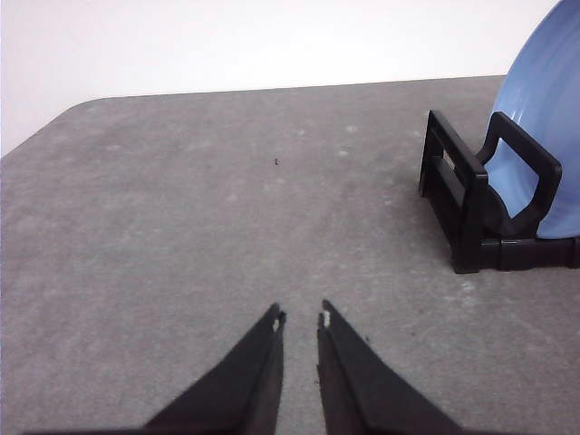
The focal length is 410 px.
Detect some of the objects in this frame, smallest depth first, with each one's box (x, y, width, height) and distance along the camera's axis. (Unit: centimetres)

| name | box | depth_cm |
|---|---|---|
| black dish rack | [419, 111, 161, 162] | 28.4 |
| blue plate | [486, 0, 94, 238] | 35.9 |

